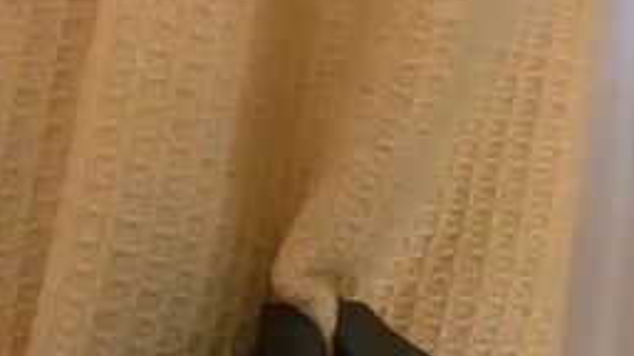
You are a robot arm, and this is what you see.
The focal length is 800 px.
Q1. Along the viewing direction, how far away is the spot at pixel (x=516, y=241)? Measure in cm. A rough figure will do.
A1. 12 cm, roughly.

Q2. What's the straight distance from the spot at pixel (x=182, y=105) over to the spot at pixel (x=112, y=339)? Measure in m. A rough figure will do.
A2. Just about 0.03 m.

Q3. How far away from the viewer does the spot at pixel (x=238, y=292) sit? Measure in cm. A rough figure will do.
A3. About 10 cm from the camera.

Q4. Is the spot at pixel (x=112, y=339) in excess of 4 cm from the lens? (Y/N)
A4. Y

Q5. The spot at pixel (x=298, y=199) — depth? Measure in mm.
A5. It's 107 mm away.

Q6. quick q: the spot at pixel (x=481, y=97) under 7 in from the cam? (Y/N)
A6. Y

